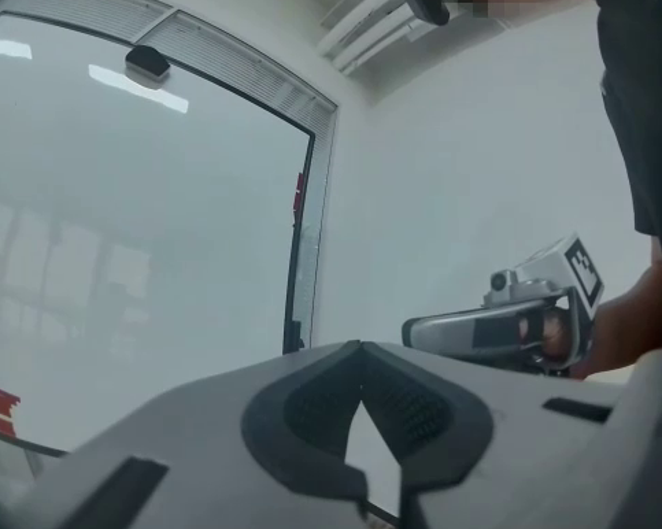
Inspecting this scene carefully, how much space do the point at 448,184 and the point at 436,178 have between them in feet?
0.25

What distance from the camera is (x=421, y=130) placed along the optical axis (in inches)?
38.35

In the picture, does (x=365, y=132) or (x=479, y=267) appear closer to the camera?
(x=479, y=267)

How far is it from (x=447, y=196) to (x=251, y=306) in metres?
0.89

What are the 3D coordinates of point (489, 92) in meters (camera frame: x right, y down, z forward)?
(0.824, -0.911, 0.676)

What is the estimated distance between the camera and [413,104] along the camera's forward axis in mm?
1045

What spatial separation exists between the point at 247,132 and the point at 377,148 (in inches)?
38.61

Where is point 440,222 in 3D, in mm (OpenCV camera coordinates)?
(486, -182, 825)

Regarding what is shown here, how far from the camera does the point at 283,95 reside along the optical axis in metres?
0.93

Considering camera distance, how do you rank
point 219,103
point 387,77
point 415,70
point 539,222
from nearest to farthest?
point 219,103 < point 539,222 < point 415,70 < point 387,77

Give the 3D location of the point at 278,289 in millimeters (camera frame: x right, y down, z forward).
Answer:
(-130, 64, 520)

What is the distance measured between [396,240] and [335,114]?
911mm

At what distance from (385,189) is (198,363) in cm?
110.9

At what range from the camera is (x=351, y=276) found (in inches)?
42.09

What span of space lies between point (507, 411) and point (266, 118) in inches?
27.88

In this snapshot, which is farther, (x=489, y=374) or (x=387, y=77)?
(x=387, y=77)

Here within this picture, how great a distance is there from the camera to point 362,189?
1.19 metres

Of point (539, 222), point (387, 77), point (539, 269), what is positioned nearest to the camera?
point (539, 269)

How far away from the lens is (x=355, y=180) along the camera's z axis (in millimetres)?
1160

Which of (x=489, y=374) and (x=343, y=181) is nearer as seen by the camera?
(x=489, y=374)

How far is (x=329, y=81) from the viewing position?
1088mm

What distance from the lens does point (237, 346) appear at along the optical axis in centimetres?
44.6

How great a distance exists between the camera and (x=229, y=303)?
448mm
